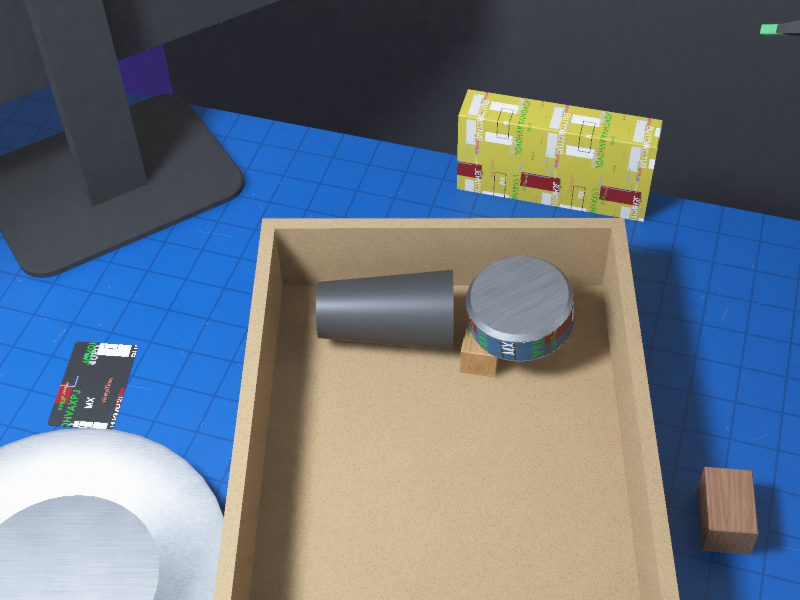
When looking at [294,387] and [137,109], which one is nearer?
[294,387]

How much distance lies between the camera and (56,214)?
1.099 meters

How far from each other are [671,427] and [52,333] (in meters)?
0.520

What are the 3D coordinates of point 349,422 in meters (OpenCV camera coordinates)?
(-0.040, 0.097, 0.951)

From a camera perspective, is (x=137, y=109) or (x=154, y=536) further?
(x=137, y=109)

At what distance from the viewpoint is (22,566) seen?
0.873 m

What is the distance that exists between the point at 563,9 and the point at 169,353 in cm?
68.1

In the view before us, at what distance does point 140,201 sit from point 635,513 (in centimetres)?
53.5

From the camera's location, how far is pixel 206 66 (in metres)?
1.652

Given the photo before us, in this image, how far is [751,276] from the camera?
3.434 ft

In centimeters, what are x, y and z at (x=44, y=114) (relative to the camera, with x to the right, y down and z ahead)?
(-35.7, -18.6, 120.6)

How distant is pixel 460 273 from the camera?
1031mm

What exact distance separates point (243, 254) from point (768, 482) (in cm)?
48.6

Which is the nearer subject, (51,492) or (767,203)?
(51,492)

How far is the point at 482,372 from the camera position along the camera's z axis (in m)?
0.974

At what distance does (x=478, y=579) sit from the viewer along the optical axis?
86.0 cm

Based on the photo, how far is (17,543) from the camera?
88.6 centimetres
